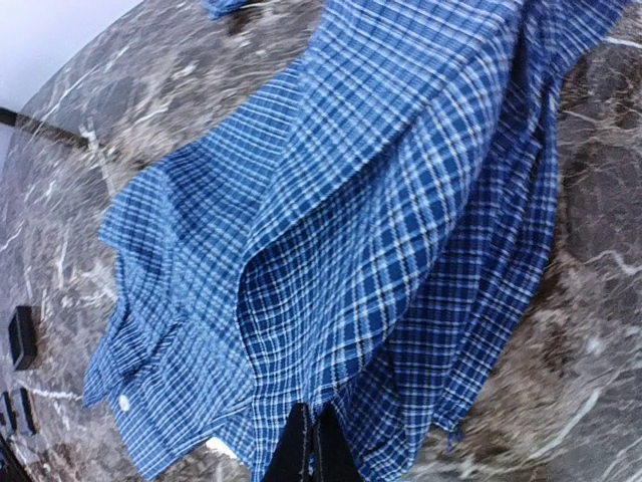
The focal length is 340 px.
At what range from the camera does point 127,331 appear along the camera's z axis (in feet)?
0.716

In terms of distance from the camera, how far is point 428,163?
10.4 centimetres

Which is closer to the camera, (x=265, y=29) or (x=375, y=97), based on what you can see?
(x=375, y=97)

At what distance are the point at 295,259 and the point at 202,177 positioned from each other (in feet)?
0.274

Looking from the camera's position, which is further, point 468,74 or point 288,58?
point 288,58

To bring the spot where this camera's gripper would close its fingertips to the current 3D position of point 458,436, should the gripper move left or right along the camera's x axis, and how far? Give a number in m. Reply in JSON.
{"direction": "right", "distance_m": 0.064}

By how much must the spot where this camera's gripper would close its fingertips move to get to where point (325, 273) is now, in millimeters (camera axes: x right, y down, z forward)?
(6, -38, 58)

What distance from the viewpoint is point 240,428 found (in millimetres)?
169

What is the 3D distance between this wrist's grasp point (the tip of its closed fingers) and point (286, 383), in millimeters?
67

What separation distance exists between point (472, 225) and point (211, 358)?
15.1cm

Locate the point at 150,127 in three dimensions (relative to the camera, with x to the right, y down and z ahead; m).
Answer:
(-0.133, -0.094, 0.252)

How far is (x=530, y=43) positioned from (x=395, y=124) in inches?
3.23

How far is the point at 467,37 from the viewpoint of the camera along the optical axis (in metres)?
0.106

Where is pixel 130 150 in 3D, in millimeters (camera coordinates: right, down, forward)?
(-155, -78, 260)

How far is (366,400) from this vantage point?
0.132m

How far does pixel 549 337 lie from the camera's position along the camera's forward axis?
0.380 feet

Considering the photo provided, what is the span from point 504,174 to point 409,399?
101mm

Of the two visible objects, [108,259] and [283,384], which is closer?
[283,384]

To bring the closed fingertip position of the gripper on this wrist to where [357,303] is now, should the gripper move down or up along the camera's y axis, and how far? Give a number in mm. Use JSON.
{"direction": "up", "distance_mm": 33}

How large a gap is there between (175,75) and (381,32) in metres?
0.193

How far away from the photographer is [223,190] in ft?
0.630

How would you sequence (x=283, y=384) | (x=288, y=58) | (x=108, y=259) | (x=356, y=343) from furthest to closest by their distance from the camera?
(x=108, y=259) → (x=288, y=58) → (x=283, y=384) → (x=356, y=343)

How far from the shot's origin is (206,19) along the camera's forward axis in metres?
0.246

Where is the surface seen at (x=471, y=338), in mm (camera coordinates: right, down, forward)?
(65, 40, 127)

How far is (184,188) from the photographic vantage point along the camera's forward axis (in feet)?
0.634

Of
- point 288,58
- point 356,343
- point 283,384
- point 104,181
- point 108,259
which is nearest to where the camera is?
point 356,343

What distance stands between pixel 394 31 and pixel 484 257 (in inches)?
4.04
